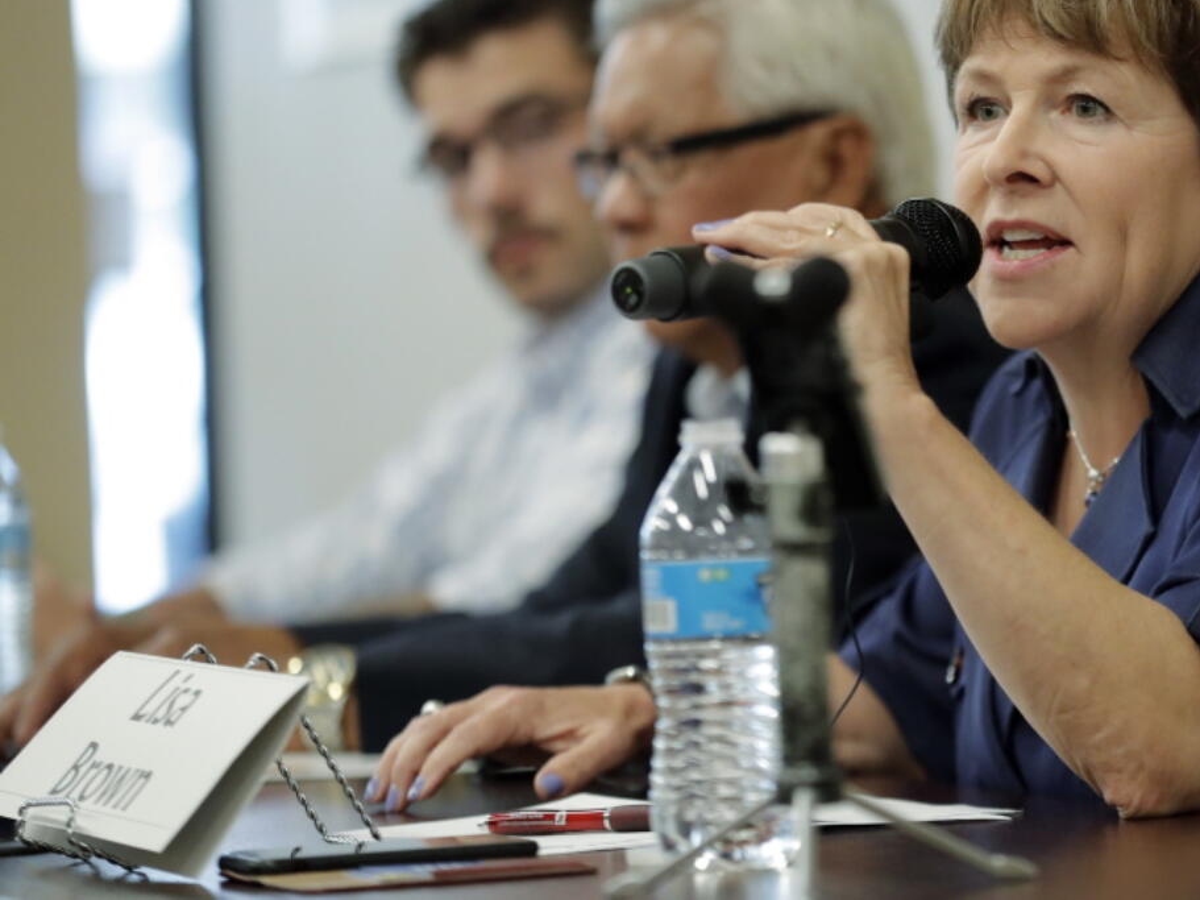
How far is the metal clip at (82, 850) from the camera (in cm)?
386.5
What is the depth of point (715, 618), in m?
3.873
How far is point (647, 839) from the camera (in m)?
3.925
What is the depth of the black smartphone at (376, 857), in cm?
382.4
